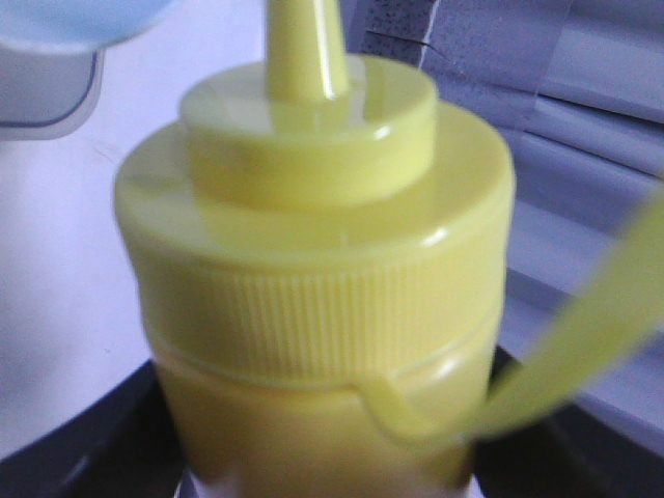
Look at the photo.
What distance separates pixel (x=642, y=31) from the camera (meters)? 0.782
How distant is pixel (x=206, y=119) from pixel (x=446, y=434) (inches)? 2.2
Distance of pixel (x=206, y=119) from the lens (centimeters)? 7.0
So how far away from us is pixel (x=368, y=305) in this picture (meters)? 0.064
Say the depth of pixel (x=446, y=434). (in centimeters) 7.6
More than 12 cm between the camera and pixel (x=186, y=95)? no
